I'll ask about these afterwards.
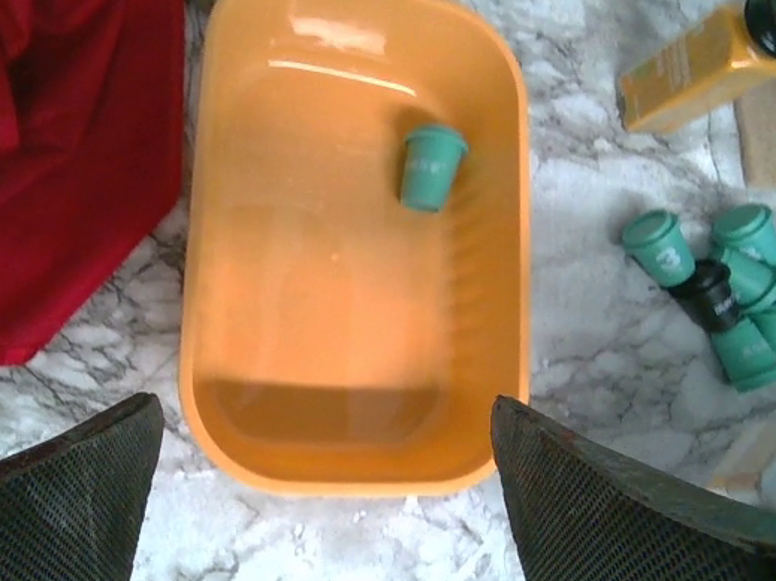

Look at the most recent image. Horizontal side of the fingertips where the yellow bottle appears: right
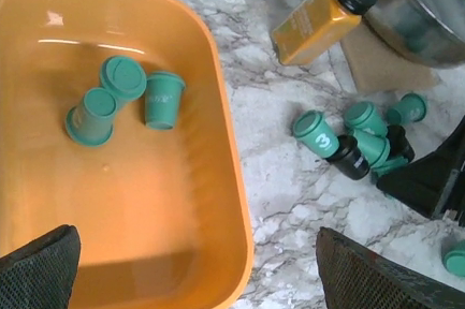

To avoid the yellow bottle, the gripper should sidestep left.
